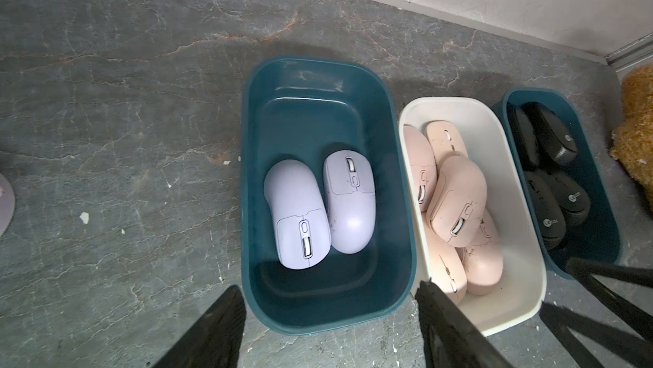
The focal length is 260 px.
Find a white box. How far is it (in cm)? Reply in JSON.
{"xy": [498, 309], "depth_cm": 29.2}
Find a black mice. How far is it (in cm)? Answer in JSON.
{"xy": [552, 224], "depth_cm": 32.3}
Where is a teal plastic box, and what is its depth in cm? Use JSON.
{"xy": [316, 105], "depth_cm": 33.3}
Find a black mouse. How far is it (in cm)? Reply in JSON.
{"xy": [569, 194], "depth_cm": 35.1}
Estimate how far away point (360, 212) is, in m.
0.28
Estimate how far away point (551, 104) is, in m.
0.41
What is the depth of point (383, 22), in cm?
41.5
